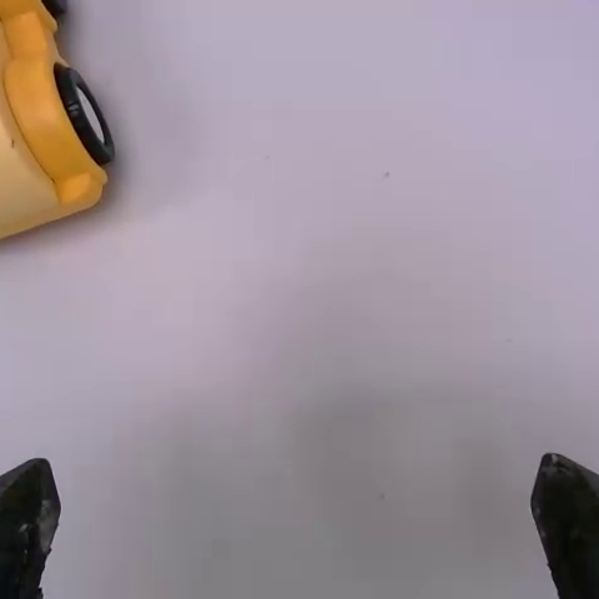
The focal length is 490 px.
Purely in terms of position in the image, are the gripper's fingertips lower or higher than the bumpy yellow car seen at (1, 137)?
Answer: lower
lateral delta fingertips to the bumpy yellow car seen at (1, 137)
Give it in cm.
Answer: 7 left
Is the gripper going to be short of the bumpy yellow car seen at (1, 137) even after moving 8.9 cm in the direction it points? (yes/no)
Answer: no
